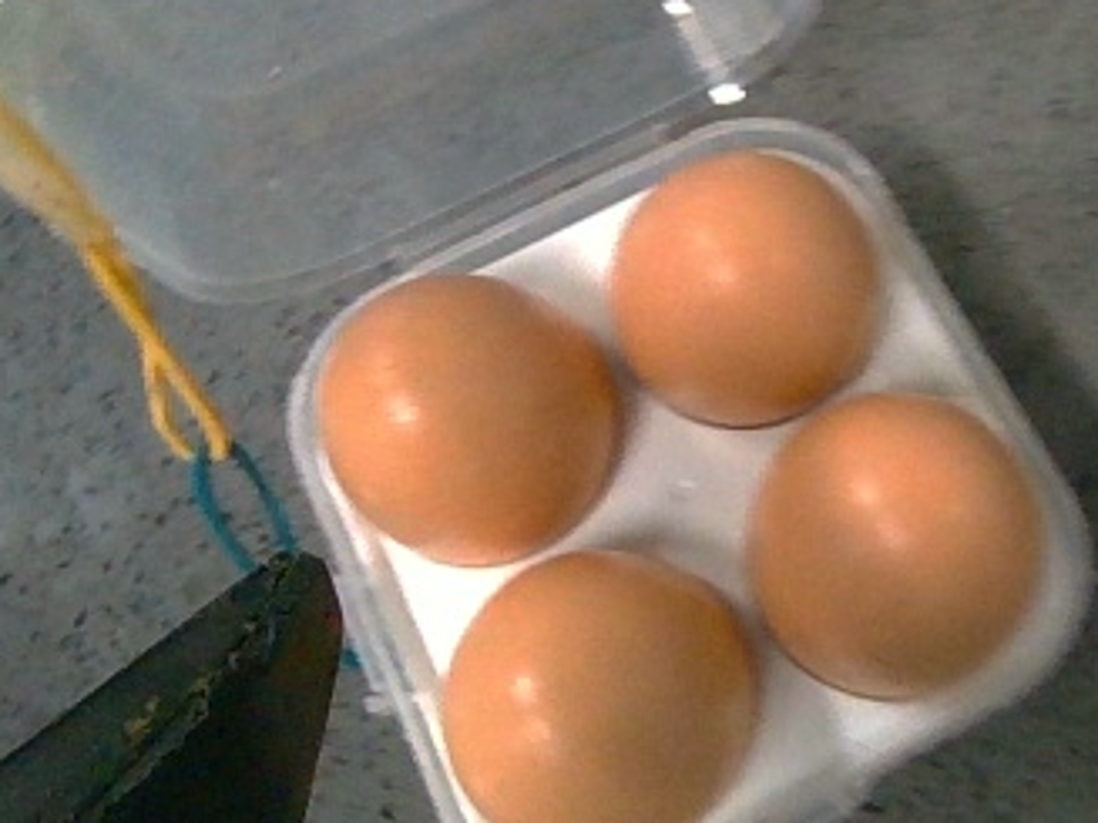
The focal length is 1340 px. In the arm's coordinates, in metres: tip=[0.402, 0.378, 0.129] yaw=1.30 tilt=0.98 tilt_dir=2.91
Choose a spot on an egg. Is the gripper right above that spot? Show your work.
Egg: pixel (471, 414)
Spot straight below the gripper: (829, 759)
Gap right in the picture ≈ -0.047 m
Gap up in the picture ≈ 0.040 m
Picture right, in the arm's axes = (cos(yaw), sin(yaw)) = (cos(1.30), sin(1.30)) = (0.267, 0.964)
Picture up, in the arm's axes = (-sin(yaw), cos(yaw)) = (-0.964, 0.267)
Move = gap right × picture right + gap up × picture up = -0.047 × (0.267, 0.964) + 0.040 × (-0.964, 0.267) = (-0.051, -0.035) m
New position = tip + move = (0.402, 0.378) + (-0.051, -0.035) = (0.351, 0.343) m
Length of the move = √((-0.051)² + (-0.035)²) = 0.062 m
Lined up (within 0.02 m)? 0.062 ≥ 0.02, so no
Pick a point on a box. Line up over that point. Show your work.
Box: pixel (414, 82)
Spot straight below the gripper: (829, 759)
Gap right in the picture ≈ -0.063 m
Gap up in the picture ≈ 0.097 m
Picture right, in the arm's axes = (cos(yaw), sin(yaw)) = (cos(1.30), sin(1.30)) = (0.267, 0.964)
Picture up, in the arm's axes = (-sin(yaw), cos(yaw)) = (-0.964, 0.267)
Move = gap right × picture right + gap up × picture up = -0.063 × (0.267, 0.964) + 0.097 × (-0.964, 0.267) = (-0.110, -0.035) m
New position = tip + move = (0.402, 0.378) + (-0.110, -0.035) = (0.292, 0.343) m
Length of the move = √((-0.110)² + (-0.035)²) = 0.115 m
Lined up already (within 0.02 m)? 0.115 ≥ 0.02, so no
